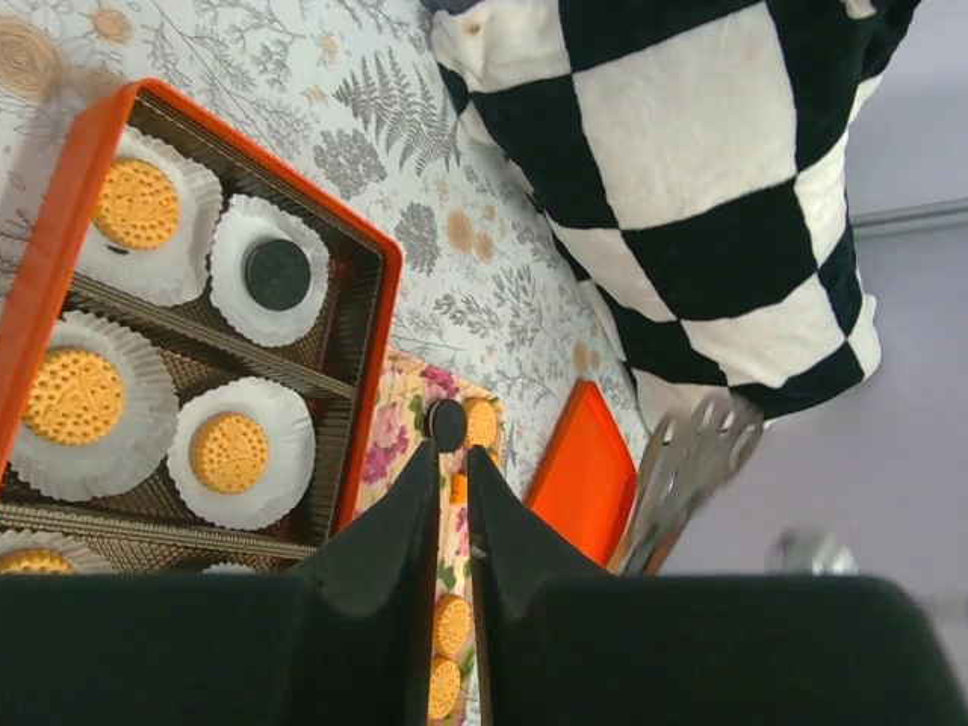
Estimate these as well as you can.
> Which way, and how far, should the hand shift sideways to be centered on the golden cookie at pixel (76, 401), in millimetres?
Left 189 millimetres
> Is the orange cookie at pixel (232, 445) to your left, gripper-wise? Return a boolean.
True
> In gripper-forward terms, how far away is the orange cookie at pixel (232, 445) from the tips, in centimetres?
Roughly 13.2 centimetres
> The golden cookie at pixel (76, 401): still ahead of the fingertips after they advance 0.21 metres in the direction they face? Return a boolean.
False
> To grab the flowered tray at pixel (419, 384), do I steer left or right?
Left
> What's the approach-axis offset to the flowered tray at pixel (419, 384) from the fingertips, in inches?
Roughly 10.2 inches
